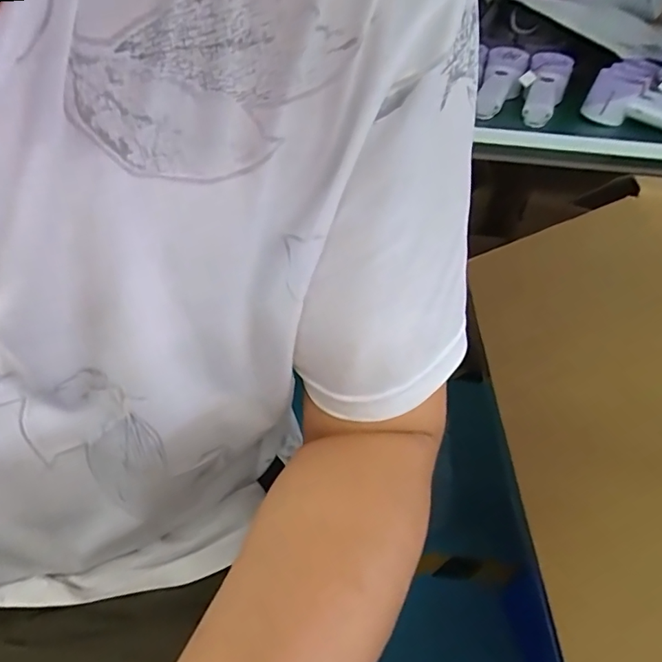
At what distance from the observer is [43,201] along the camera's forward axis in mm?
187

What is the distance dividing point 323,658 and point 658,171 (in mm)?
716

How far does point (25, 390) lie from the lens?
0.866 feet

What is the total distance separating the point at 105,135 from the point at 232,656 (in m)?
0.192

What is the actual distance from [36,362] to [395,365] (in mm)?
173

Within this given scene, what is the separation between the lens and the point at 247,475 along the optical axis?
1.257 feet

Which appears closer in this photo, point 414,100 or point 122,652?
point 414,100

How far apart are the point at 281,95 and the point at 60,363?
6.34 inches

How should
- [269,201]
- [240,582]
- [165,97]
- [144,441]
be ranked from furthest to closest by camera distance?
[144,441] → [240,582] → [269,201] → [165,97]

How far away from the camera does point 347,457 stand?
26.7 centimetres

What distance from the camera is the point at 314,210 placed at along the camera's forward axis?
20.7cm

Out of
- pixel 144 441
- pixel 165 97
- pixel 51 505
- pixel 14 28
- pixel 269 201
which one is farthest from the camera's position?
pixel 51 505

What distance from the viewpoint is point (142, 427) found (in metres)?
0.261

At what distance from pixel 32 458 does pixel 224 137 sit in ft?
0.700

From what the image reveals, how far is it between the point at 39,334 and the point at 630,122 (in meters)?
0.805

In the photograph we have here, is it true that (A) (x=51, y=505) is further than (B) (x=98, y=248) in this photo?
Yes

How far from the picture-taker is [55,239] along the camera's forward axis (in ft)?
0.649

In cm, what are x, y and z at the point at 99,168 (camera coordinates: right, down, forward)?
(-8.6, -6.0, 18.6)

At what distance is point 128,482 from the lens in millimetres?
297

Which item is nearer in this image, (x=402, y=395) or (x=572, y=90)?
(x=402, y=395)

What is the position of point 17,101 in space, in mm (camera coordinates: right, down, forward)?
(-102, -75, 163)

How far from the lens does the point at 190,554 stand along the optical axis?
1.212 feet

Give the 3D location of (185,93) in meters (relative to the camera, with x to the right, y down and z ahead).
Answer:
(-0.052, -0.085, 0.180)
